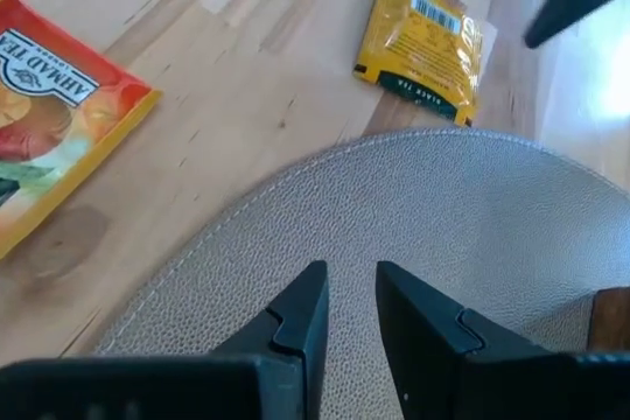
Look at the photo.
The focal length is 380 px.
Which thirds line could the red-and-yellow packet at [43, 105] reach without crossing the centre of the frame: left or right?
left
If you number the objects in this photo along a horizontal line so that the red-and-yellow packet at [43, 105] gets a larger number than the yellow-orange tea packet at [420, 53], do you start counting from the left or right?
right
